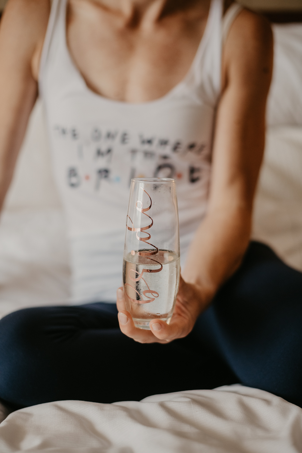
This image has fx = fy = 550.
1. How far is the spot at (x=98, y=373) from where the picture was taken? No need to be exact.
61 cm
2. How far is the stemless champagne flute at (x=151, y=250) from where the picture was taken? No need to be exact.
52 cm
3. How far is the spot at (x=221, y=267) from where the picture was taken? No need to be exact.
69 cm
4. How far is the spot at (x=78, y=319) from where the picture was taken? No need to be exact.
67 cm
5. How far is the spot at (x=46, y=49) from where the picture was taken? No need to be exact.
78 cm
